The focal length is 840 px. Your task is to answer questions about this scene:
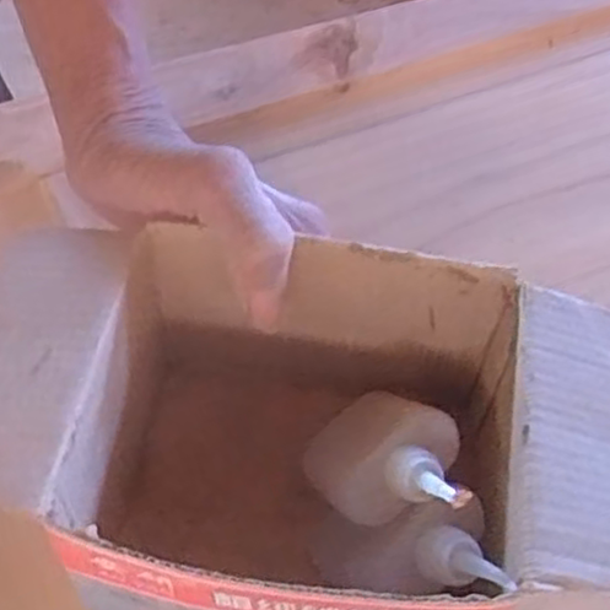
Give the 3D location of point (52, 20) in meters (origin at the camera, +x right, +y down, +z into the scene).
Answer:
(-0.090, -0.102, 0.303)

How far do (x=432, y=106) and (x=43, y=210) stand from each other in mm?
211

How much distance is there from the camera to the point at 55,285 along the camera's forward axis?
0.269 meters

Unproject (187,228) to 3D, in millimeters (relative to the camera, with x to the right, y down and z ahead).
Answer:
(-39, -26, 286)

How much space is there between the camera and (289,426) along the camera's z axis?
0.334 meters

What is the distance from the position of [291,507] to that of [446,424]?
71 mm

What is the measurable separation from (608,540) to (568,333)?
0.067 meters

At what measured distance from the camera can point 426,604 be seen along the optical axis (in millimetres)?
214

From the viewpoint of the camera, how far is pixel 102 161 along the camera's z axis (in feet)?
0.962

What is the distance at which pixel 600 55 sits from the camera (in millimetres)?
501

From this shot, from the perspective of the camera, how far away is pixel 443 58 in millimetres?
460

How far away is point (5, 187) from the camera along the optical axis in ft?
1.214

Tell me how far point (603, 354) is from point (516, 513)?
0.064m

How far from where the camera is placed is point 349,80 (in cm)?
43.5

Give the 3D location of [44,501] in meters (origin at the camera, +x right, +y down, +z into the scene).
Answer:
(-0.068, 0.051, 0.226)

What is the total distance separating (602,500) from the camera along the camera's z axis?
23.4cm

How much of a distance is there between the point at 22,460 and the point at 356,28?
0.303 metres
